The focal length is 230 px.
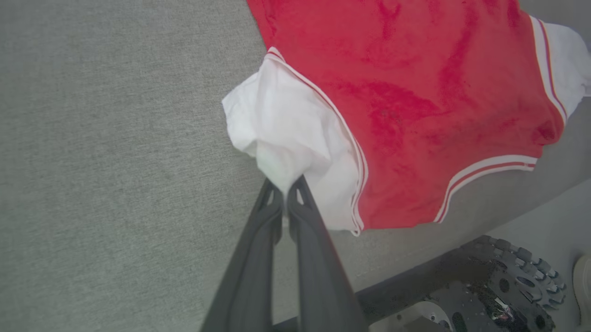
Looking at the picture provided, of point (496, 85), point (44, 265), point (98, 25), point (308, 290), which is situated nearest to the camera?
point (308, 290)

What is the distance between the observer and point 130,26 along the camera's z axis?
0.592 feet

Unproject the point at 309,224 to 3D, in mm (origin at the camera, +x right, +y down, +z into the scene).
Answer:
(5, 21, 73)

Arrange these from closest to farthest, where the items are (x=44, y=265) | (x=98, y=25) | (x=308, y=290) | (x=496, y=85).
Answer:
(x=308, y=290) → (x=44, y=265) → (x=98, y=25) → (x=496, y=85)

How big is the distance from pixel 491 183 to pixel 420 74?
13.4 cm

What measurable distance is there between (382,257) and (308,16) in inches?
8.86

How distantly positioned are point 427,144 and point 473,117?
2.34 inches

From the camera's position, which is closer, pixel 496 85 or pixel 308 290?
pixel 308 290

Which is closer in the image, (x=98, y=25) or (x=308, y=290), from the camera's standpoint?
(x=308, y=290)

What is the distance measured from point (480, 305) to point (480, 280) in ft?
0.115

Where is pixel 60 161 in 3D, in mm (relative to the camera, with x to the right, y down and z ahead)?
(-163, 1, 151)

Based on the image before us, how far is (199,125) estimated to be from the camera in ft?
0.561

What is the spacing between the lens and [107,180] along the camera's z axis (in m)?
0.154

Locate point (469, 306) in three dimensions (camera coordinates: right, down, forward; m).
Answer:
(0.264, 0.222, 0.322)

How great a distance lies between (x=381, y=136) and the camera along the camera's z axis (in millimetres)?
193

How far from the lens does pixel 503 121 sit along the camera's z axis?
0.714ft

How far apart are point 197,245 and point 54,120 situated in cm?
13.8

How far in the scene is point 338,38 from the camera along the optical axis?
0.208 meters

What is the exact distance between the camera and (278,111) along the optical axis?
14.0 centimetres

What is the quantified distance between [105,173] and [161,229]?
0.056 meters

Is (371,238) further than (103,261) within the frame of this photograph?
Yes

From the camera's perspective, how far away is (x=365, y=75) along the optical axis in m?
0.200

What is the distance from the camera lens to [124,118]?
16.3cm
